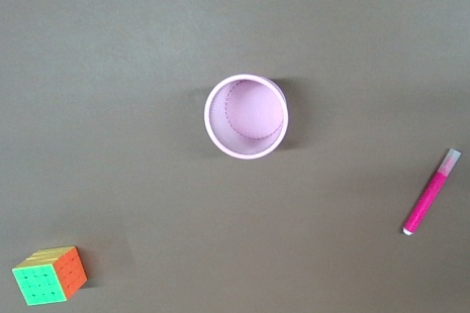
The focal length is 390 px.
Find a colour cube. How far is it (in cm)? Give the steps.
Position in the image: (51, 275)
Opposite edges: (42, 250), (59, 302)
Size in the image = sqrt((59 - 42)**2 + (302 - 250)**2) = 55 px
True size ~ 8.3 cm
Depth = focal length * true size / size in the image = 390 * 8.3 / 55 = 58.9 cm
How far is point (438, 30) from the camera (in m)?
0.476
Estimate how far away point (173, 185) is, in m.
0.550
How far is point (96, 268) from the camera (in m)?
0.599
